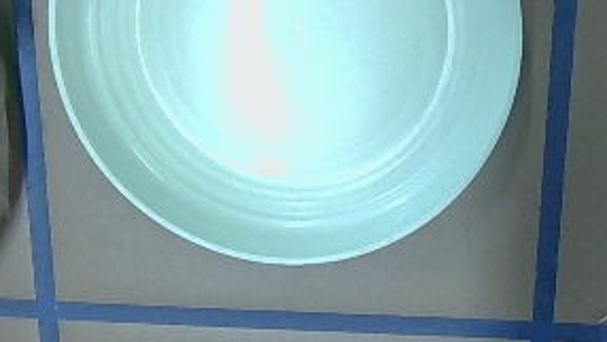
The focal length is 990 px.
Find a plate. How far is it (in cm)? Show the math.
Pixel: (289, 20)
Edges: (49, 27), (521, 27)
Size in the image = 521 − 49 = 472 px
Real size ≈ 19.7 cm
Distance from the camera = focal length × real size ÷ size in the image = 990 × 19.7 ÷ 472 = 41.3 cm
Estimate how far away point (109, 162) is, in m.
0.429
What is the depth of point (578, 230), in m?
0.454
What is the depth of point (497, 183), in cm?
44.9
